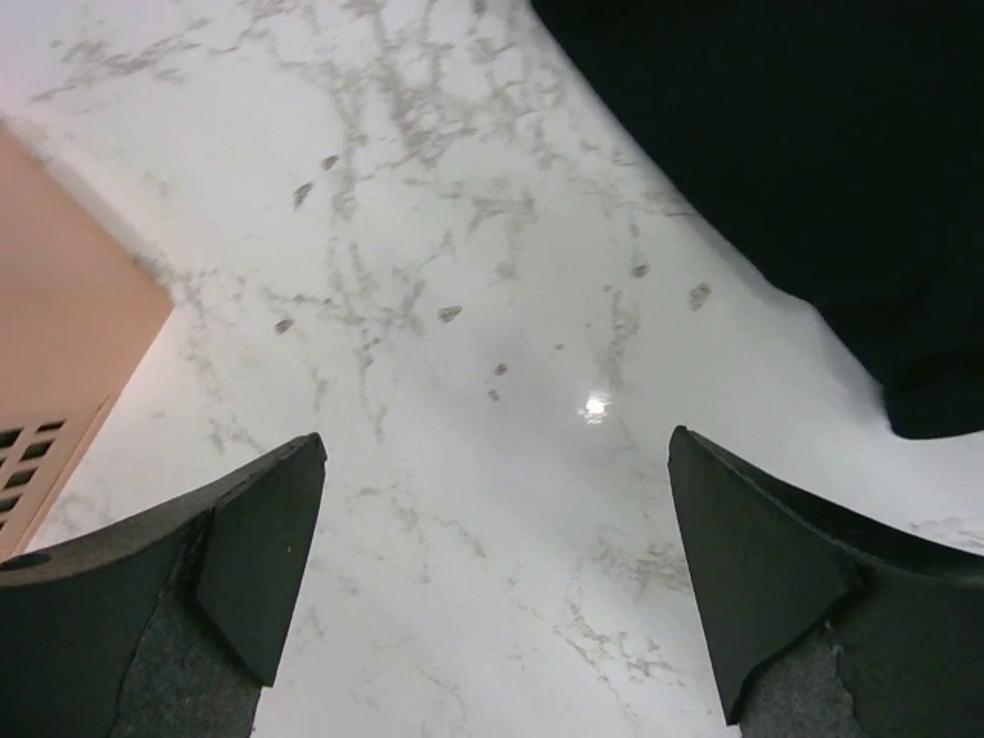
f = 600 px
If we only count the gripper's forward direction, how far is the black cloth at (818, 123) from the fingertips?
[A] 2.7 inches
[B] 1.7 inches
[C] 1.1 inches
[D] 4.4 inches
[D]
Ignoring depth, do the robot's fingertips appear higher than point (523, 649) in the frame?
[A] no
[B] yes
[B]
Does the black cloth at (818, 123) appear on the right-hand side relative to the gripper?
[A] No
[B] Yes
[B]
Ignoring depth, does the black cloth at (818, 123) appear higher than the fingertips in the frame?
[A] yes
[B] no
[A]
